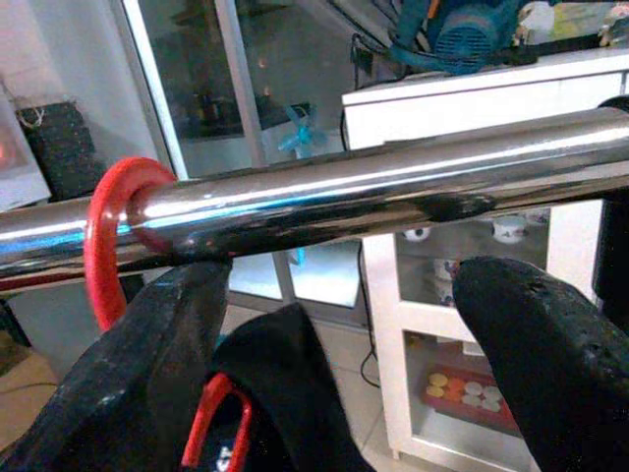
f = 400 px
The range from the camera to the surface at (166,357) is 6.3 cm.
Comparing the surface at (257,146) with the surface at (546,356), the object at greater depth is the surface at (257,146).
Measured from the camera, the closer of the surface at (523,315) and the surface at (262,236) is the surface at (523,315).
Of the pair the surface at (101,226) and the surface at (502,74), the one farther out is the surface at (502,74).
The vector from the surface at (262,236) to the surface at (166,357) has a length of 4.3 cm.
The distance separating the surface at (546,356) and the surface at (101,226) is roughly 9.5 cm.
